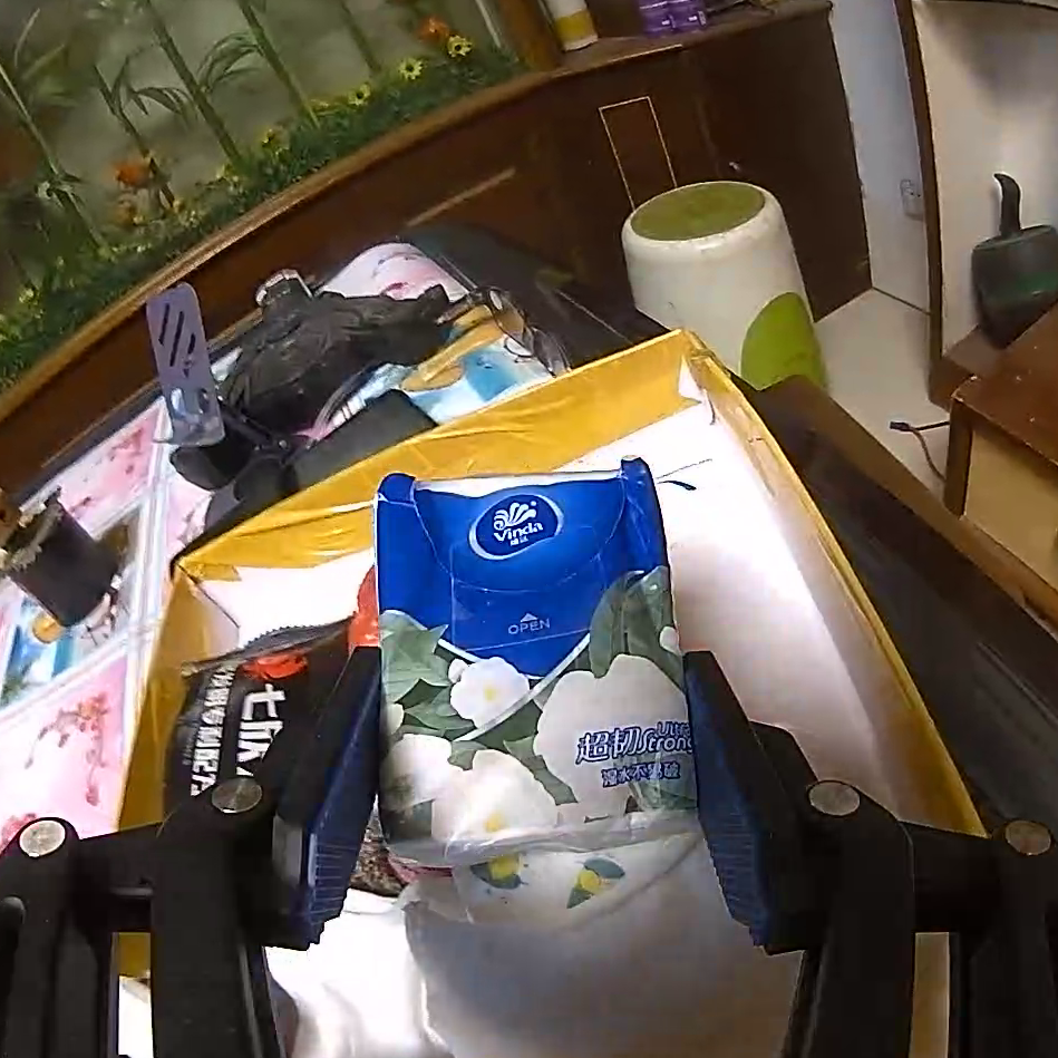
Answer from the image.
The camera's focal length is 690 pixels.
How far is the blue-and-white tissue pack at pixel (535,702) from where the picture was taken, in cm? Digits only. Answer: 10.5
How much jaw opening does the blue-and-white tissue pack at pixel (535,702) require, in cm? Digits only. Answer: 5.0
